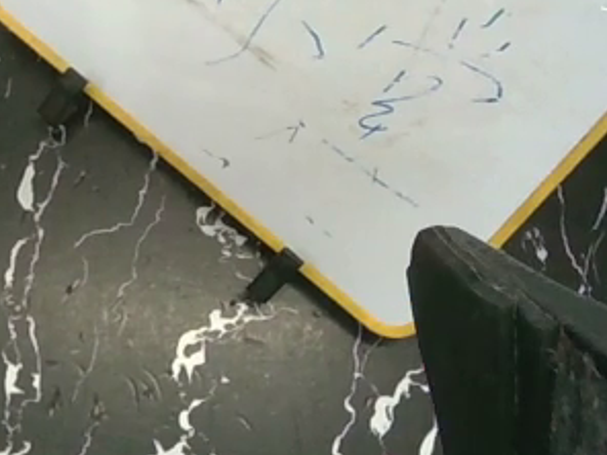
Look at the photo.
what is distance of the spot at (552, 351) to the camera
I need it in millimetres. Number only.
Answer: 96
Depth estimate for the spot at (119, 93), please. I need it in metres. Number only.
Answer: 0.417
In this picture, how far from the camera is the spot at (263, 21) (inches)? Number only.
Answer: 15.6
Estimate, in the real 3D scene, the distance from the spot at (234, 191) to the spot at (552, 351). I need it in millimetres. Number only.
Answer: 332
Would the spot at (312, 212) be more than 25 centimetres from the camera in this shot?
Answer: Yep
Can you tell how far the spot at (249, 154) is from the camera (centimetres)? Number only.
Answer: 41.4
